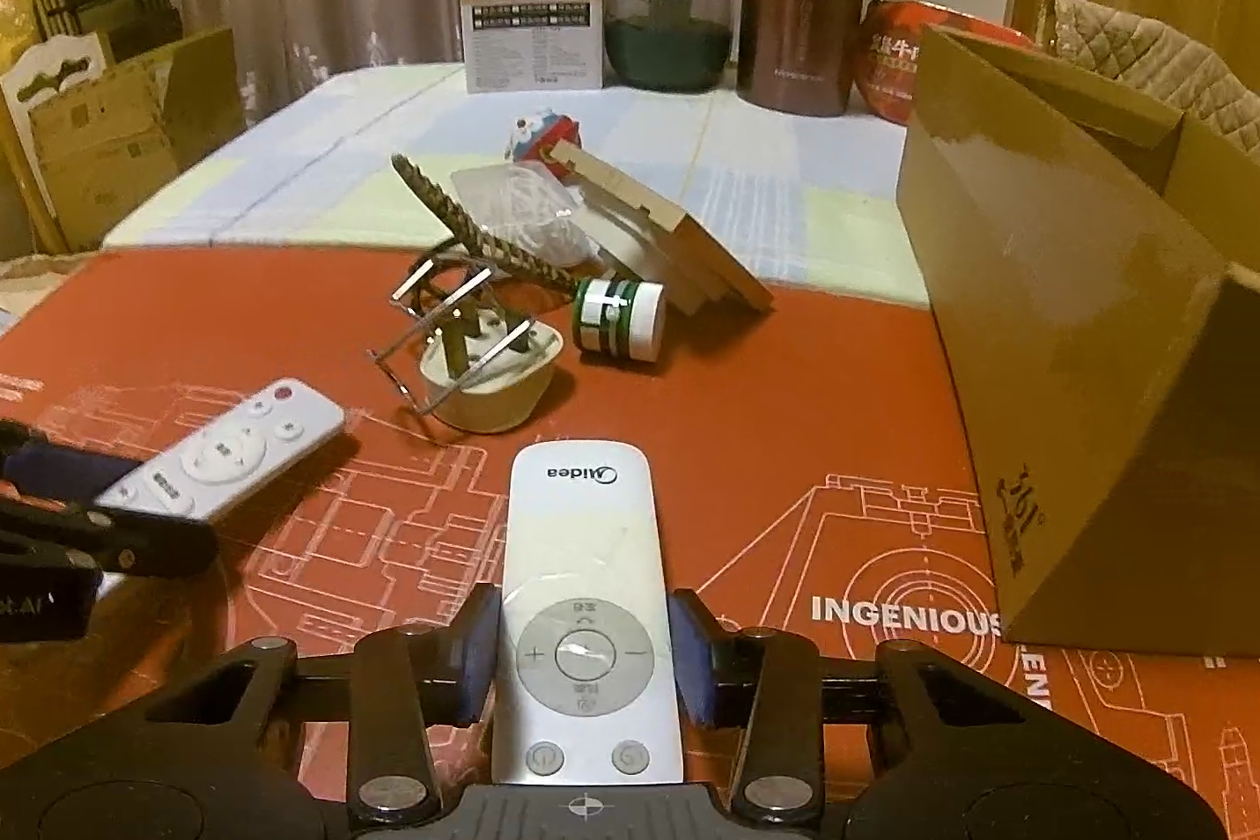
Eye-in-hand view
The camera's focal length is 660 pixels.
If the left half of the photo were blacked out, could you still see the cardboard box at (x=1116, y=383)?
yes
Suppose the Midea remote and the white plug were aligned directly in front of the lens, one behind the other. Which would be hidden, the white plug or the Midea remote?
the white plug
Treating the picture as a map oriented with north at the top, which is further south: the Midea remote or the small green-and-white bottle at (x=620, y=319)?
the Midea remote
